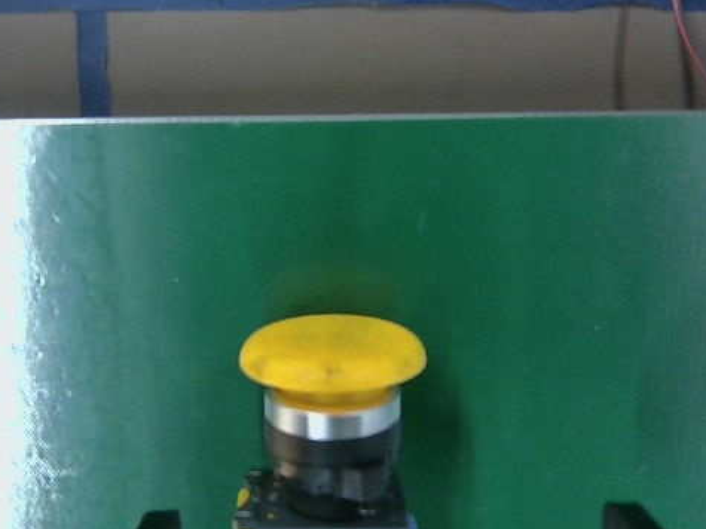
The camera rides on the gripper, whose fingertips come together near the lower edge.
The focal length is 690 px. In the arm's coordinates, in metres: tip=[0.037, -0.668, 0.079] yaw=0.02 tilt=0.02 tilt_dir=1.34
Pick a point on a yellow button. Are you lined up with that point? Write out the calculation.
Yellow button: pixel (324, 361)
Where the gripper would land: (386, 520)
Error right in the image ≈ -0.013 m
Error up in the image ≈ 0.040 m
Image right, in the arm's axes = (cos(yaw), sin(yaw)) = (cos(0.02), sin(0.02)) = (1.000, 0.020)
Image up, in the arm's axes = (-sin(yaw), cos(yaw)) = (-0.020, 1.000)
Move = error right × image right + error up × image up = -0.013 × (1.000, 0.020) + 0.040 × (-0.020, 1.000) = (-0.014, 0.040) m
Target = tip + move = (0.037, -0.668) + (-0.014, 0.040) = (0.023, -0.628) m
Length of the move = √((-0.014)² + 0.040²) = 0.042 m
Lined up (within 0.02 m)? 0.042 ≥ 0.02, so no
